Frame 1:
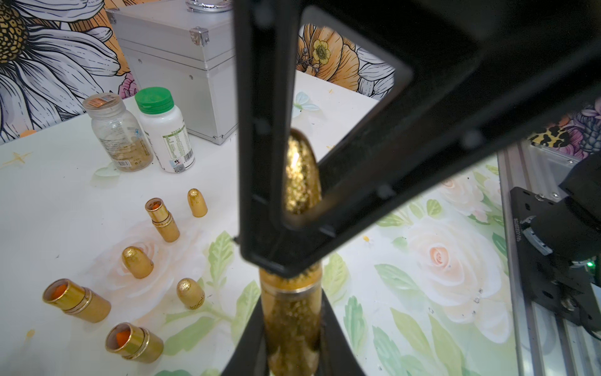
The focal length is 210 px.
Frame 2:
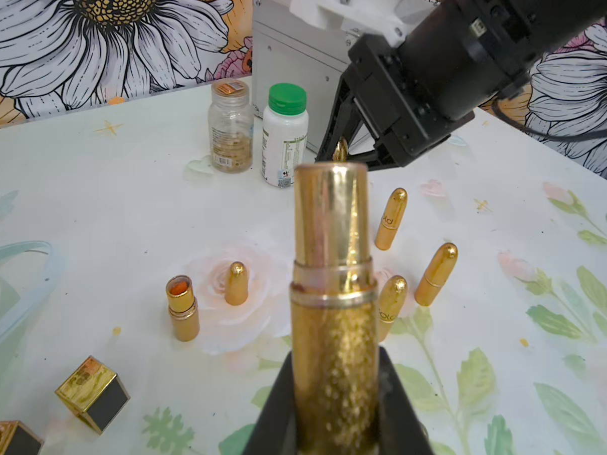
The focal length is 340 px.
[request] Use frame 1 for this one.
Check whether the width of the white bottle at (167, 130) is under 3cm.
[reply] nope
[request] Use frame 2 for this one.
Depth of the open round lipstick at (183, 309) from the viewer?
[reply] ~24.2cm
